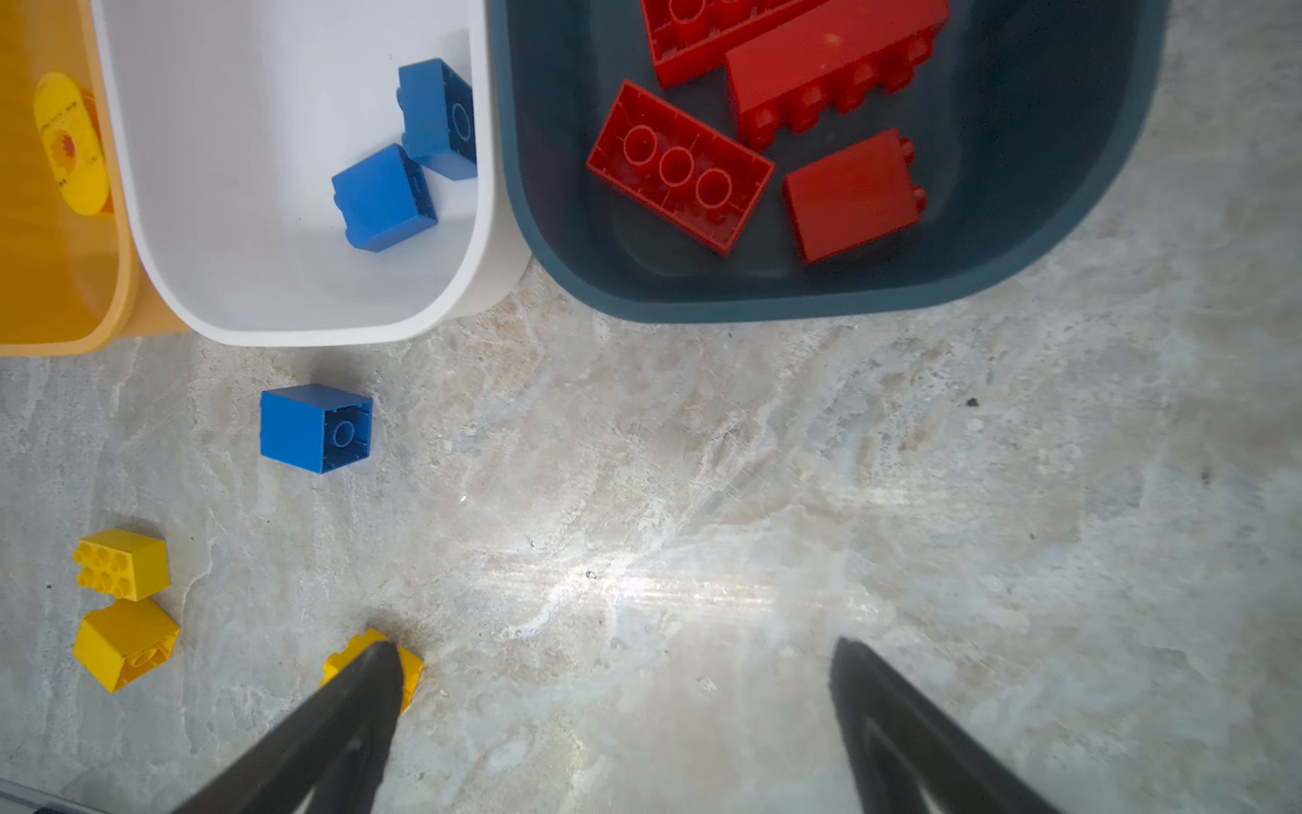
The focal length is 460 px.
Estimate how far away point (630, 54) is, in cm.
18.7
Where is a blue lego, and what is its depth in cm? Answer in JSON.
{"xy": [314, 416], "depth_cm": 22.0}
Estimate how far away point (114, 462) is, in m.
0.308
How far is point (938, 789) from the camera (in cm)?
5.8
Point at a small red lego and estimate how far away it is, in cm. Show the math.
Position in the image: (852, 196)
Edge pixels: (839, 152), (872, 240)
Size in the image = √((872 - 839)² + (240 - 152)²) = 94 px
Actual size ≈ 3.2 cm
Depth = focal length × actual size / size in the image = 460 × 3.2 / 94 = 15.7 cm
